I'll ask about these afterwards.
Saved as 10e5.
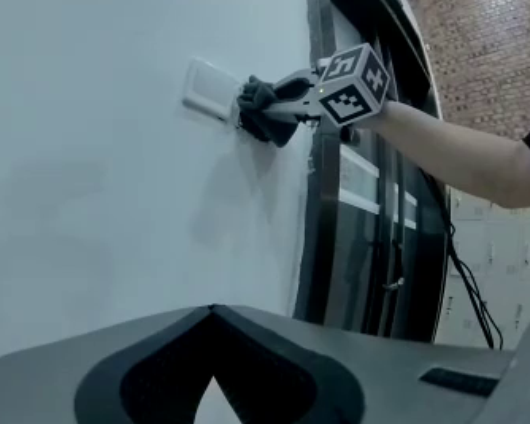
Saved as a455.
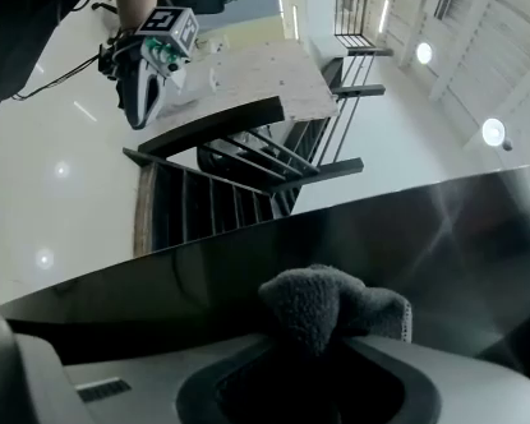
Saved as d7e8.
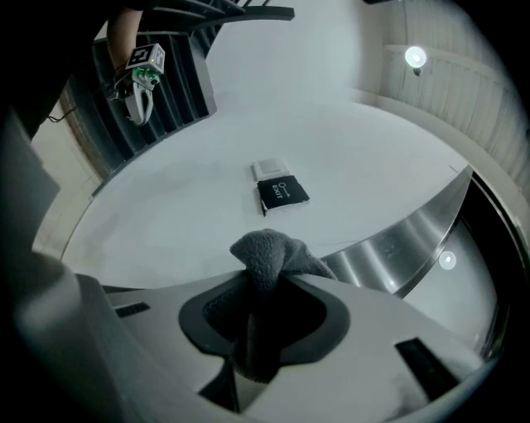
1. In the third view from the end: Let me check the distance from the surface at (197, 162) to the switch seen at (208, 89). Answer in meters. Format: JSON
{"result_m": 0.121}
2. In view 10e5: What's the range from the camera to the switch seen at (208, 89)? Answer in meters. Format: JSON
{"result_m": 0.332}
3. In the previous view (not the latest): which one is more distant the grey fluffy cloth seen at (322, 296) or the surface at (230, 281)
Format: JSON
{"result": "surface at (230, 281)"}
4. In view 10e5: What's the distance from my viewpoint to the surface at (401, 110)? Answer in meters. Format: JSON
{"result_m": 0.290}
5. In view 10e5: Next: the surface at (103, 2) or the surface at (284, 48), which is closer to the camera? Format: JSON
{"result": "surface at (103, 2)"}
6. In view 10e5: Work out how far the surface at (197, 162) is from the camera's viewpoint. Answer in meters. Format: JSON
{"result_m": 0.323}
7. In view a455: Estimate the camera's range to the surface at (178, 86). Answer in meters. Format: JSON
{"result_m": 1.602}
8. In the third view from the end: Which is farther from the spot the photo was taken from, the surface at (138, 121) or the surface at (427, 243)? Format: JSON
{"result": "surface at (427, 243)"}
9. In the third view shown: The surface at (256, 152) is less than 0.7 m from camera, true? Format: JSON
{"result": true}
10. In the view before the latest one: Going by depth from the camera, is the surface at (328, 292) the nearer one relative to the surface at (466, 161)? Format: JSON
{"result": true}
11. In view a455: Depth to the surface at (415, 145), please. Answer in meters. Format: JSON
{"result_m": 2.982}
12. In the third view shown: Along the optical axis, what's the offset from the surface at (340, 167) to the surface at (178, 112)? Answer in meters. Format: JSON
{"result_m": 0.800}
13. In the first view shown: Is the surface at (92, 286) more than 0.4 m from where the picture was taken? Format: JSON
{"result": false}
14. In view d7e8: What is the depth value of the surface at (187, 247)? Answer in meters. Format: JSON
{"result_m": 0.185}
